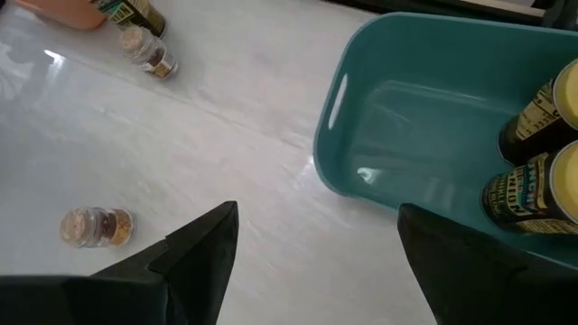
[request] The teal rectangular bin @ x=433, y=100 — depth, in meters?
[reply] Approximately 0.275 m
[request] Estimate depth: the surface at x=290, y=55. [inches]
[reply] Approximately 12.8 in
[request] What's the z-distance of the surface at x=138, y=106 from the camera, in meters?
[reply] Approximately 0.362 m
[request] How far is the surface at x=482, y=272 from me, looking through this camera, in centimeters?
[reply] Approximately 6.6 cm
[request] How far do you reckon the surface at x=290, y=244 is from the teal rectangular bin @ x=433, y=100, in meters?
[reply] Approximately 0.193 m
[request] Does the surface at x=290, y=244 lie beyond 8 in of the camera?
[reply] Yes
